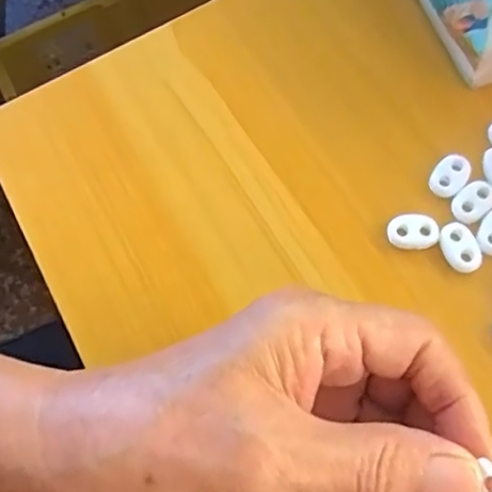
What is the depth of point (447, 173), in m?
0.285
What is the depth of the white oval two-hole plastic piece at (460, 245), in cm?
27.3
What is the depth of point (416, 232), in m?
0.277
